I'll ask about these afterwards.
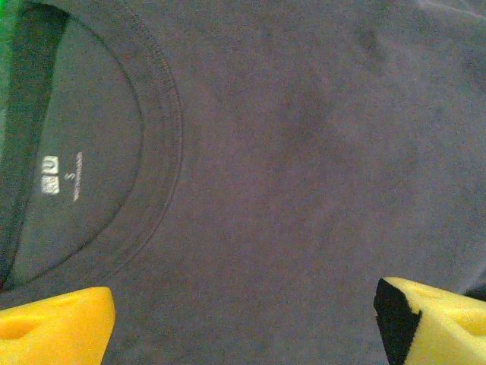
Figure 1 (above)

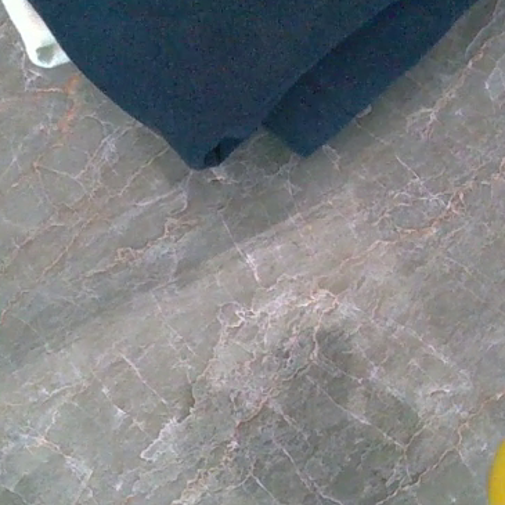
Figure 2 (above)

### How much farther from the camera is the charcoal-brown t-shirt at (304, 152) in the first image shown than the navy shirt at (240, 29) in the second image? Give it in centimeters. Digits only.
5.9

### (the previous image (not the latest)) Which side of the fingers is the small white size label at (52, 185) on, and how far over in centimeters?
left: 12.0

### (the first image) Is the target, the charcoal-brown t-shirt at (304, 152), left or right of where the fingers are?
right

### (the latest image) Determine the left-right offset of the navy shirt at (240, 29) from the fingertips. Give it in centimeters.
right: 0.6

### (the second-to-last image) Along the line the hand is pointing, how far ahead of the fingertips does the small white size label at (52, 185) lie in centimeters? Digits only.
9.7

